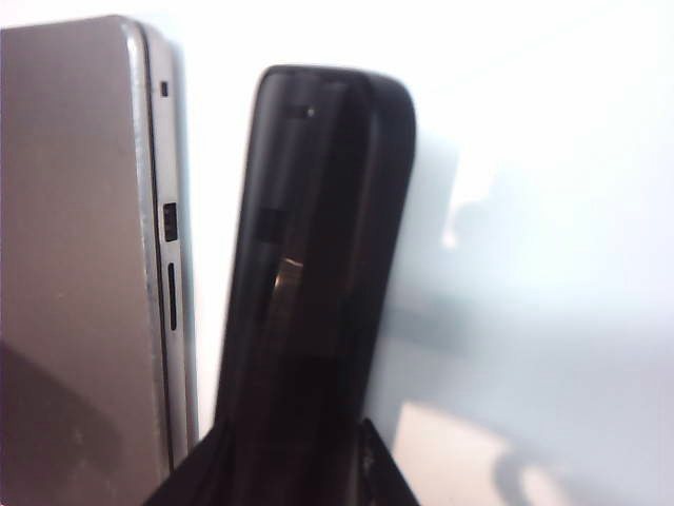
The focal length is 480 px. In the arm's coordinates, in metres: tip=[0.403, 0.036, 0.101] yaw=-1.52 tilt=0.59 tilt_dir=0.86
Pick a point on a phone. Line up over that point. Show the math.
Phone: at (316, 253)
Going straight down, the gripper lands at: (401, 345)
Offset right in the image ≈ -0.012 m
Offset up in the image ≈ 0.033 m
Image right, in the arm's axes = (cos(yaw), sin(yaw)) = (cos(-1.52), sin(-1.52)) = (0.051, -0.999)
Image up, in the arm's axes = (-sin(yaw), cos(yaw)) = (0.999, 0.051)
Move = offset right × image right + offset up × image up = -0.012 × (0.051, -0.999) + 0.033 × (0.999, 0.051) = (0.032, 0.014) m
New position = tip + move = (0.403, 0.036) + (0.032, 0.014) = (0.435, 0.050) m
Length of the move = √(0.032² + 0.014²) = 0.035 m
Lined up before the move (within 0.02 m)? 0.035 ≥ 0.02, so no
